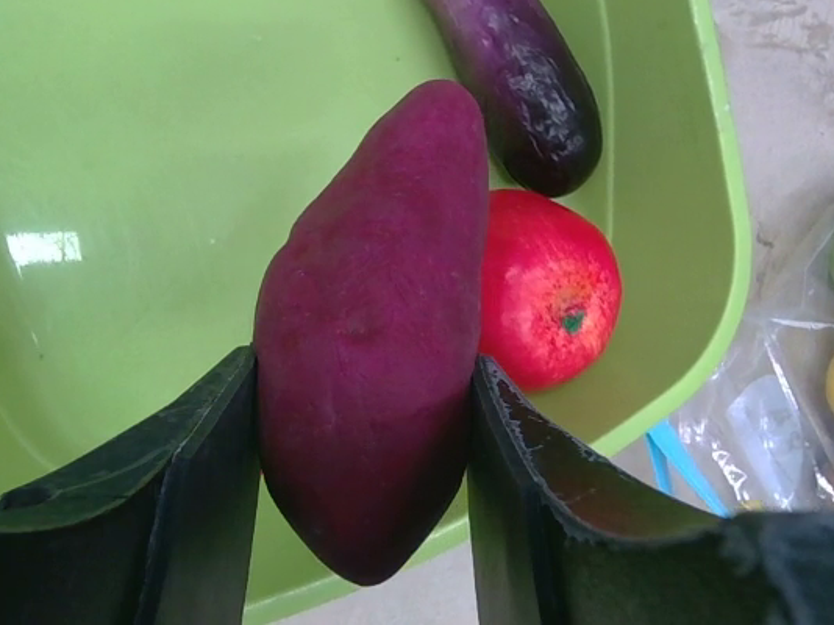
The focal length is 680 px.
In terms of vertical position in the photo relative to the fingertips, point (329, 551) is further down.
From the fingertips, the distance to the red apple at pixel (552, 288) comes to 10cm.
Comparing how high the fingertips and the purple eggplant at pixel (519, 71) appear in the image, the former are lower.
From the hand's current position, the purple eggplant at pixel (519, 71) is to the right.
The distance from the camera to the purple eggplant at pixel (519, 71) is 26cm.
